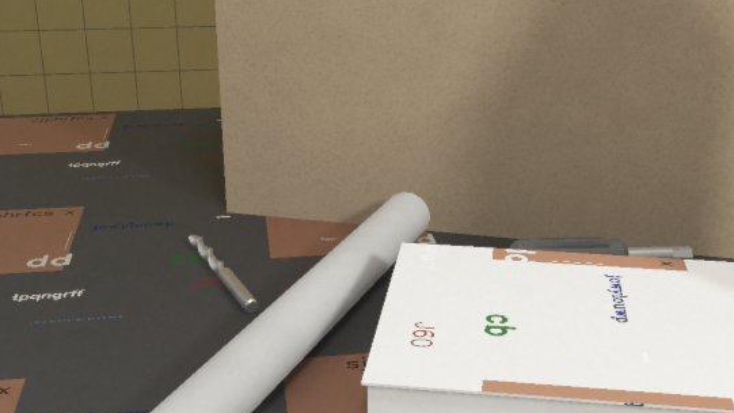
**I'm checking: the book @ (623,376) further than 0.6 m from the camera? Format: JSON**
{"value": false}

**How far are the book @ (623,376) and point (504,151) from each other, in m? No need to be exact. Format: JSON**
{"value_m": 0.20}

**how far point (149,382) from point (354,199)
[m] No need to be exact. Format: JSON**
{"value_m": 0.18}

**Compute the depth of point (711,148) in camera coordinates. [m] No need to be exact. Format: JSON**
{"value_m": 0.48}

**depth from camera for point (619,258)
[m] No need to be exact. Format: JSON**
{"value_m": 0.42}

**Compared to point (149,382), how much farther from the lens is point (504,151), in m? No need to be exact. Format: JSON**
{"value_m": 0.11}

